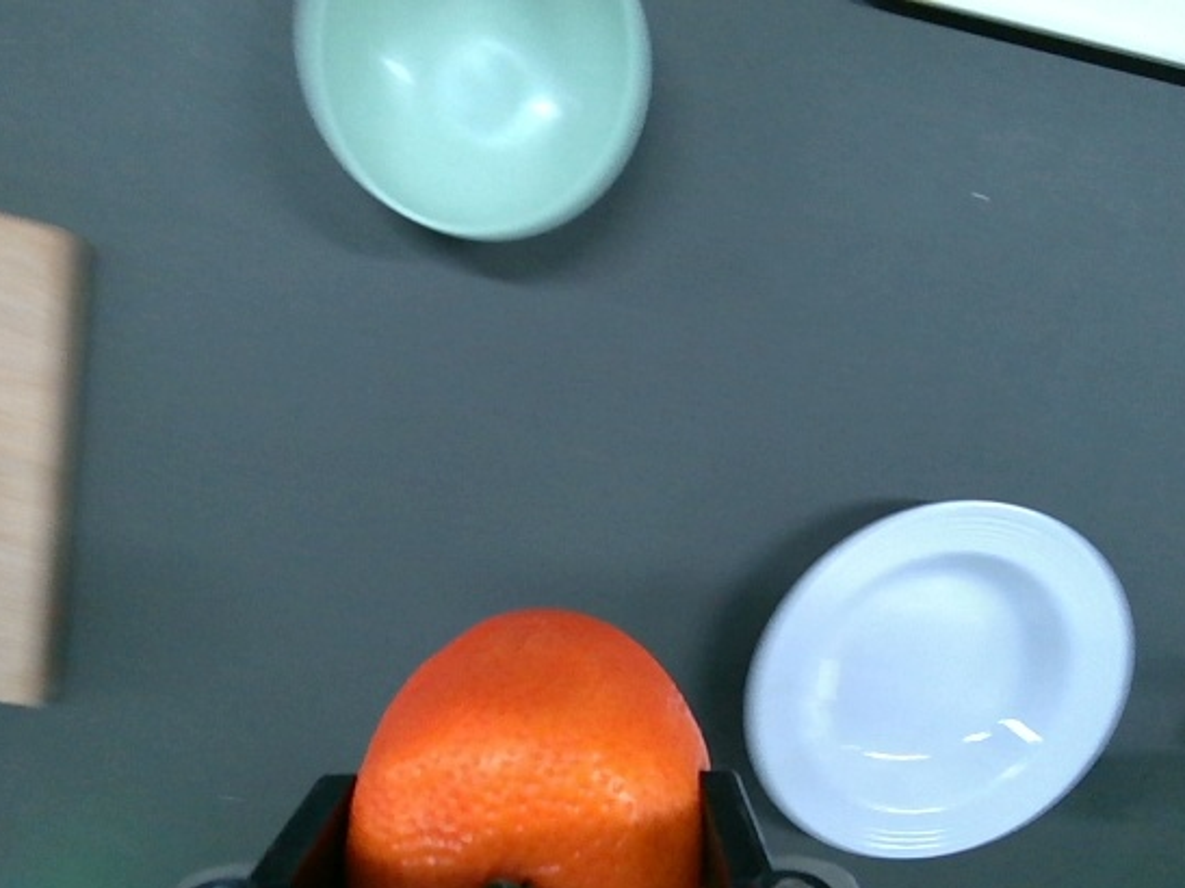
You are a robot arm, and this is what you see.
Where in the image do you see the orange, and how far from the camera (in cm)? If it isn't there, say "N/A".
(x=527, y=813), 13cm

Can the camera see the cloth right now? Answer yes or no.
No.

